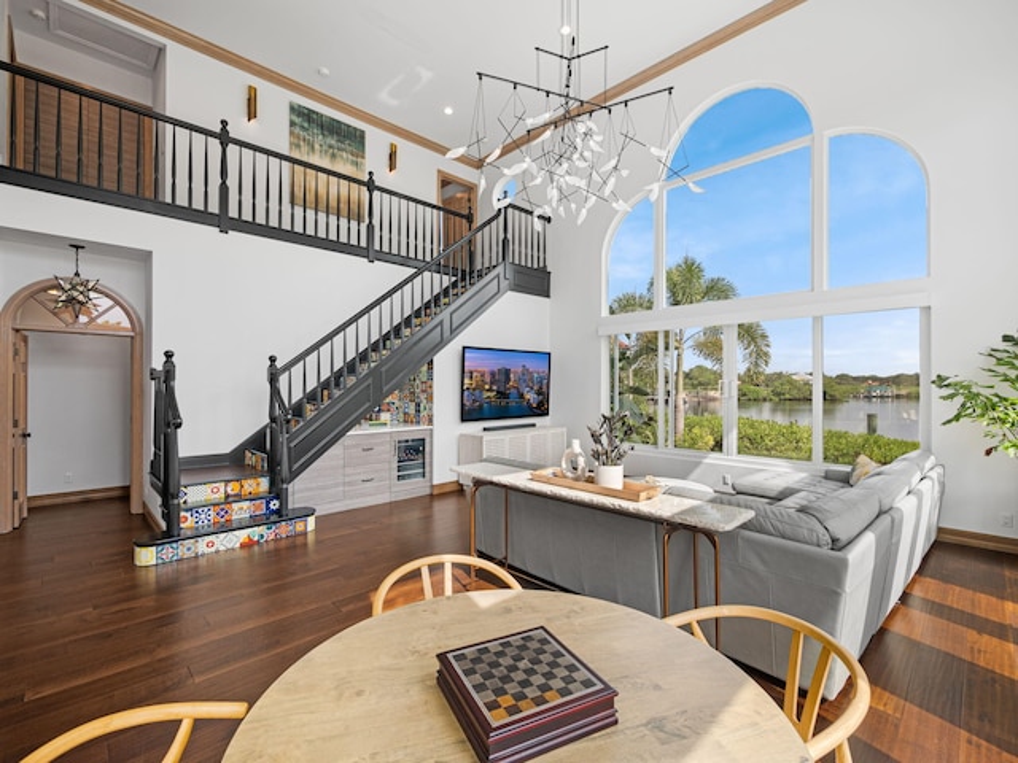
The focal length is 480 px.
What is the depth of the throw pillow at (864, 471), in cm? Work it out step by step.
Edges: (849, 484), (877, 462)
Actual span ≈ 33.1 cm
Span in the image = √((877 − 849)² + (484 − 462)²) = 36 px
Distance = focal length × actual span ÷ span in the image = 480 × 33.1 ÷ 36 = 441.3 cm
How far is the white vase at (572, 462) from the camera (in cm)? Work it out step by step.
Edges: (574, 438), (574, 480)
Actual span ≈ 28.3 cm
Span in the image = 480 − 438 = 42 px
Distance = focal length × actual span ÷ span in the image = 480 × 28.3 ÷ 42 = 323.4 cm
